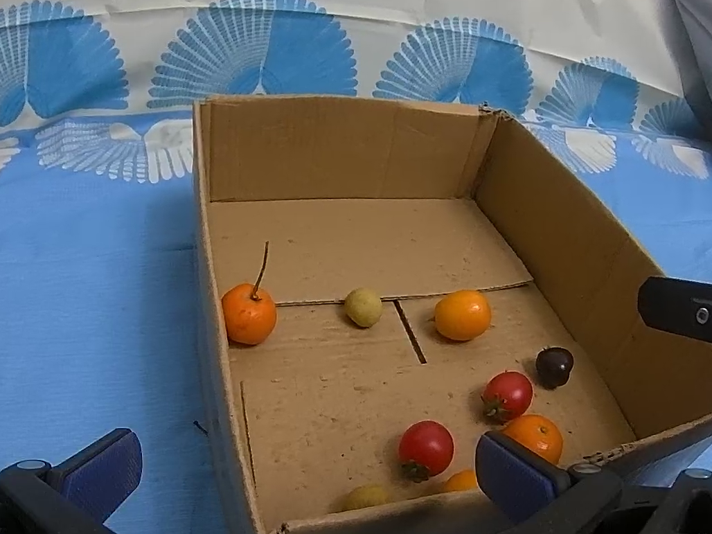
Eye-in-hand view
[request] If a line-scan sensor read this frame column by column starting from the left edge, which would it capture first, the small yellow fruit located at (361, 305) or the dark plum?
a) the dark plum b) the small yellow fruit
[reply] b
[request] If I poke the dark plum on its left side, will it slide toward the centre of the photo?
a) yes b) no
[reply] b
